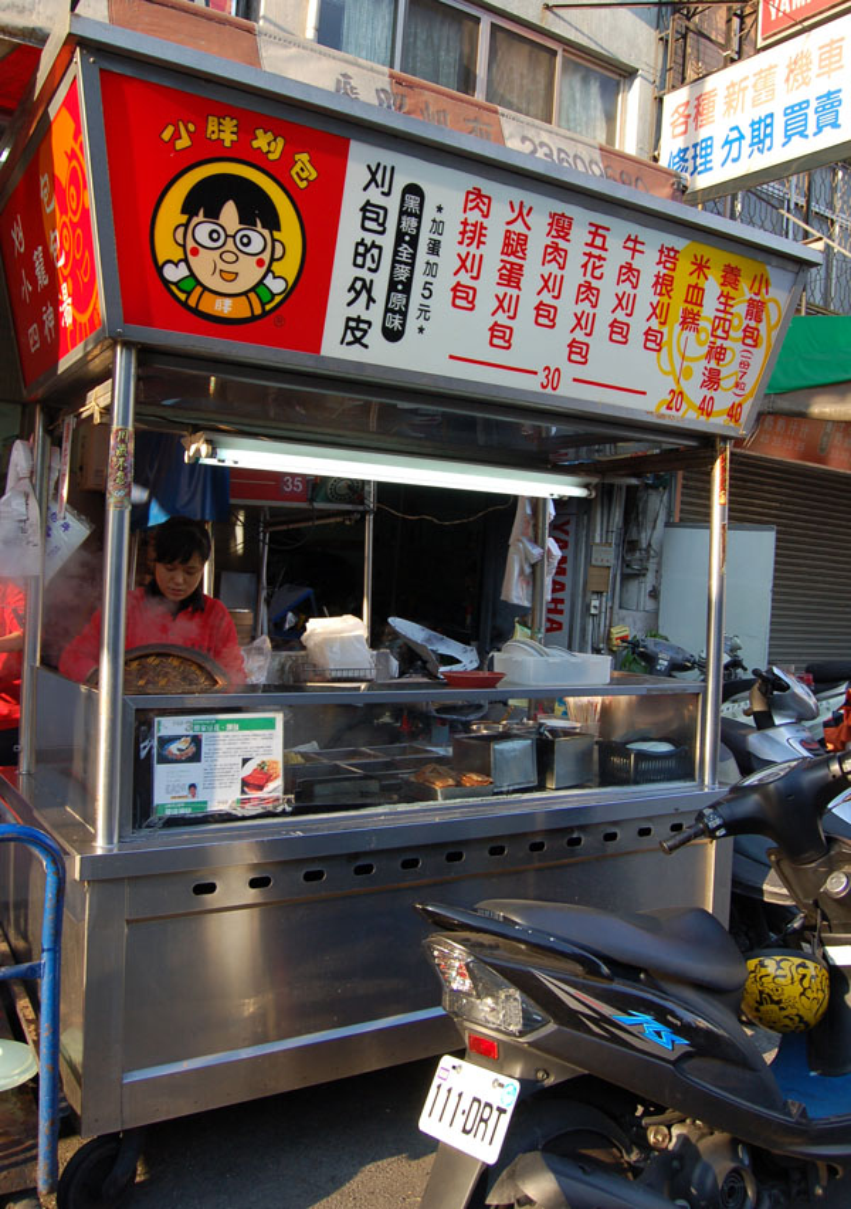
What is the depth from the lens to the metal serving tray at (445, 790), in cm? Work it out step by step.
Edge pixels: (409, 788), (493, 787)
Physical size across the view ≈ 29.9 cm
Size in the image = √((493 − 409)² + (788 − 787)²) = 84 px
Focal length ≈ 950 px
Depth = focal length × physical size / size in the image = 950 × 29.9 / 84 = 338.2 cm
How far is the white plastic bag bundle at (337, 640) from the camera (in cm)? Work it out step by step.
Edge pixels: (302, 643), (368, 643)
Physical size across the view ≈ 30.0 cm
Size in the image = 368 − 302 = 66 px
Depth = focal length × physical size / size in the image = 950 × 30.0 / 66 = 431.8 cm
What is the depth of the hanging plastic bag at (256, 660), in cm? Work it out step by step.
Edge pixels: (258, 637), (264, 684)
Physical size across the view ≈ 21.9 cm
Size in the image = √((264 − 258)² + (684 − 637)²) = 47 px
Depth = focal length × physical size / size in the image = 950 × 21.9 / 47 = 442.7 cm
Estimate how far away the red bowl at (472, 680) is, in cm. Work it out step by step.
Edge pixels: (442, 678), (501, 680)
Physical size across the view ≈ 21.9 cm
Size in the image = √((501 − 442)² + (680 − 678)²) = 59 px
Depth = focal length × physical size / size in the image = 950 × 21.9 / 59 = 352.6 cm
